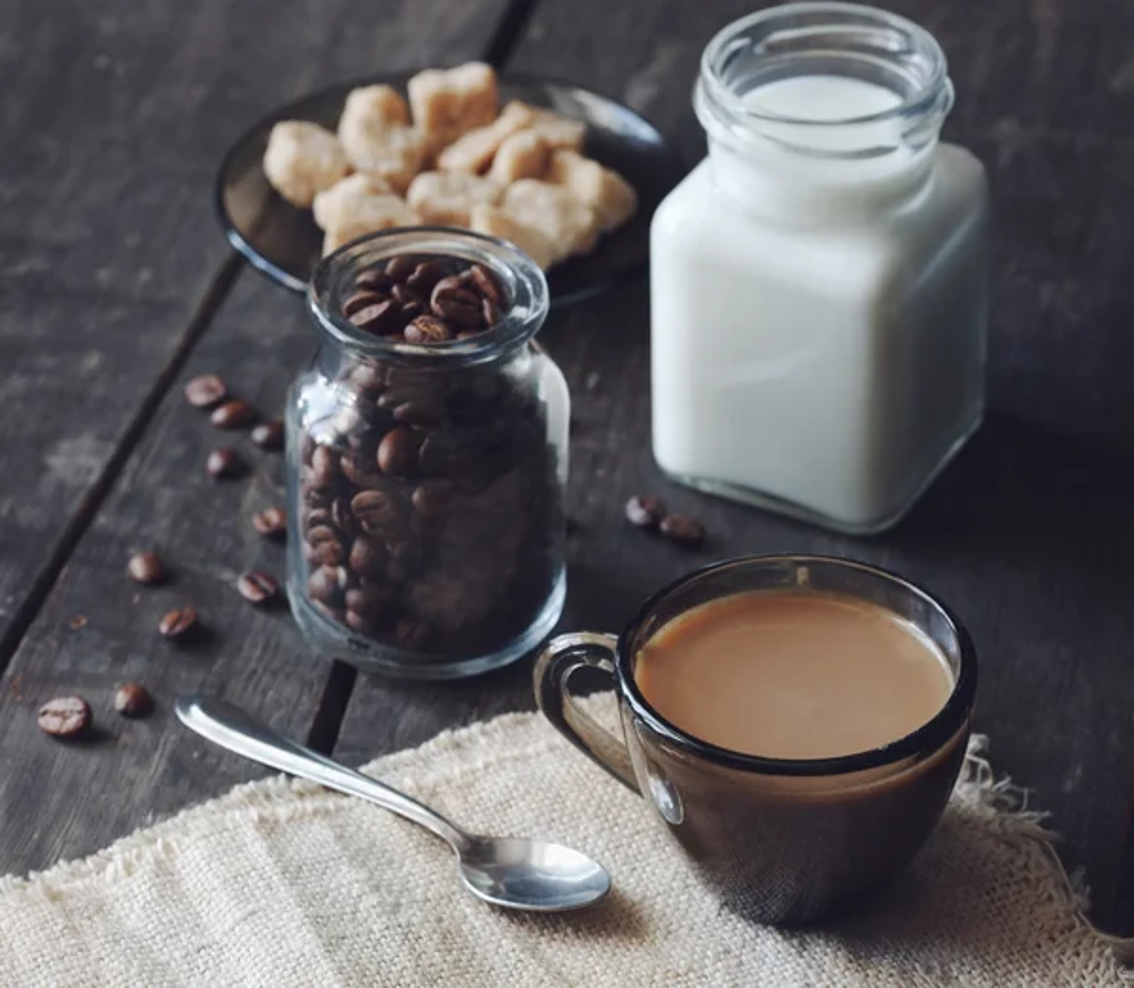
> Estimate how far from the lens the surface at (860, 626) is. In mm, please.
roughly 726mm
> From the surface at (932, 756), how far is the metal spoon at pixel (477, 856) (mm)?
roughly 115mm
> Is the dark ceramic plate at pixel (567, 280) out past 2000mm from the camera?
no
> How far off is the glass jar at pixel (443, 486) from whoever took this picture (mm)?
roughly 760mm
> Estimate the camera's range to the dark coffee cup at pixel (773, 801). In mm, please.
roughly 683mm
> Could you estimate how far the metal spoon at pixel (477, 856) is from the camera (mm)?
roughly 736mm
